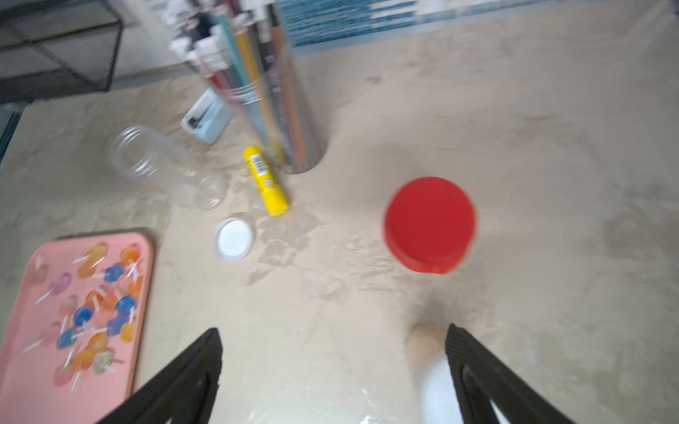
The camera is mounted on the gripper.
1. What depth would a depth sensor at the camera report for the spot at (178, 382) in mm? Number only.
72
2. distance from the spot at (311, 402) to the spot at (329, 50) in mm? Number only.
461
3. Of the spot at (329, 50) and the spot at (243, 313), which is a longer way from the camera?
spot at (329, 50)
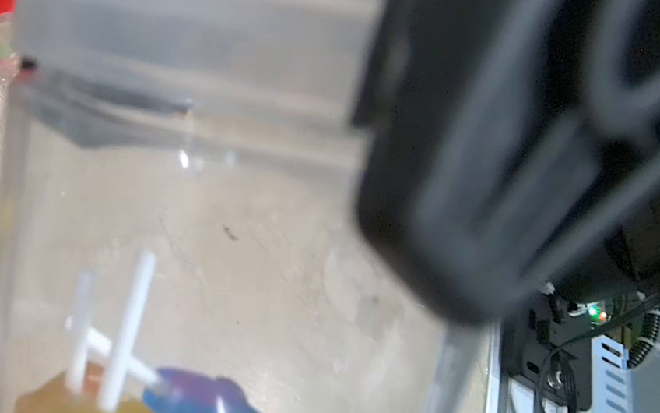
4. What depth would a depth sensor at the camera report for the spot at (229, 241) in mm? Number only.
71
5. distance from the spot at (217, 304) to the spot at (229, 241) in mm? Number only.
8
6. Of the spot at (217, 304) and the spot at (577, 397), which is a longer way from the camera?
spot at (577, 397)
